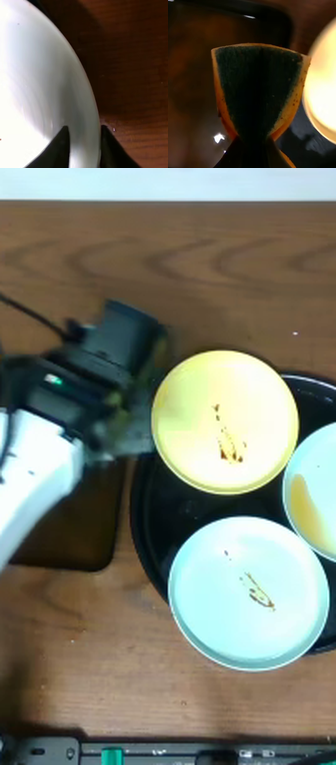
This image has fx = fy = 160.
### depth from camera for the brown tray located at 170,93
(in millimetres) Return JSON.
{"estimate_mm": 224}

### Out of the point at 206,130 and the sponge located at 259,88, which is closer in? Return JSON.
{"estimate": "sponge located at 259,88"}

### What distance separates the point at 172,117 from the camera (millimetres)? Return JSON.
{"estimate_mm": 226}

### depth of the point at 259,8
(in millimetres) Return JSON.
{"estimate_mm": 215}

### The point at 239,111 vs the point at 177,45, which is nearer the lens? Return JSON.
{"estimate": "point at 239,111"}

### Tell me the distance between the camera and the point at 235,94. (in millimetres) Return JSON.
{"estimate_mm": 73}

### How far into the scene is the point at 190,89, counting from the camera (millimetres)? Return JSON.
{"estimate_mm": 224}

